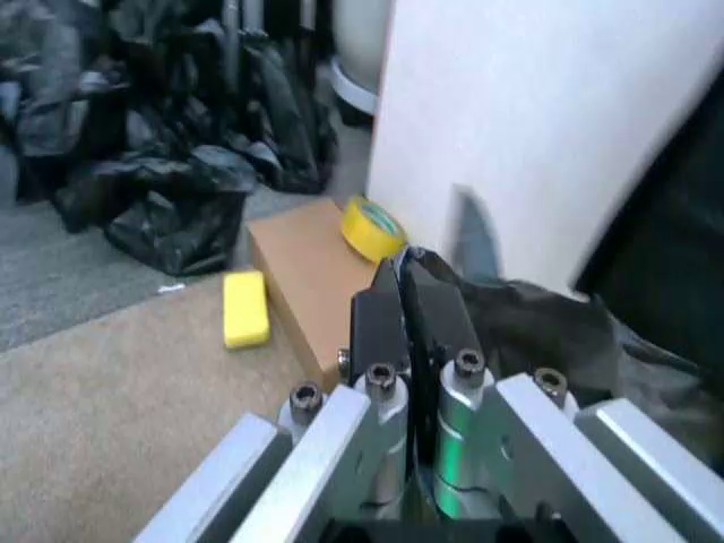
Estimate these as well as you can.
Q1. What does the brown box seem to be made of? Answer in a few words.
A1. Cardboard

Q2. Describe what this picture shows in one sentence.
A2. A metal robot gripper holds some black plastic above a floor where there are a brown box, a roll of yellow tape, a yellow block like a sponge, and crumpled black plastic bags.

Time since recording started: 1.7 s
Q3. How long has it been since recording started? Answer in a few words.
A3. 1.7 s

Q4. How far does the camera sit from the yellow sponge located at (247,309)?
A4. It's about 56.4 centimetres away.

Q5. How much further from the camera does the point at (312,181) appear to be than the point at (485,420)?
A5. About 77.0 centimetres.

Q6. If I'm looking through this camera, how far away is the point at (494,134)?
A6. The depth is 51.6 centimetres.

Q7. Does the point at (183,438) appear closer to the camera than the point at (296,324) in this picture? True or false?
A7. true

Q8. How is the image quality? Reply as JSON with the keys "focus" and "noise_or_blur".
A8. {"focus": "soft", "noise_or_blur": "somewhat blurry, especially in the background"}

